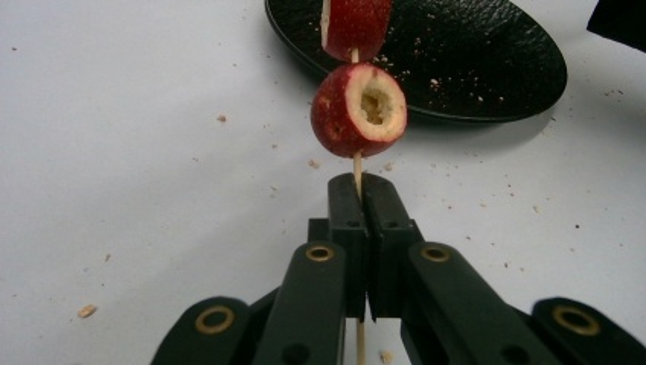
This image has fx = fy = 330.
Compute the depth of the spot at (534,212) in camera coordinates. ~166 millimetres.
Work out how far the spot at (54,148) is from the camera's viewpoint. ~144 millimetres.
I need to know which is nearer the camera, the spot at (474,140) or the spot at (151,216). The spot at (151,216).
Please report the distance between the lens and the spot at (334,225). ~79 millimetres.
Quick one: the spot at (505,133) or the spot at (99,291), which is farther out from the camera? The spot at (505,133).
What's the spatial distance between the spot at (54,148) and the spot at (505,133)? ~238 millimetres.
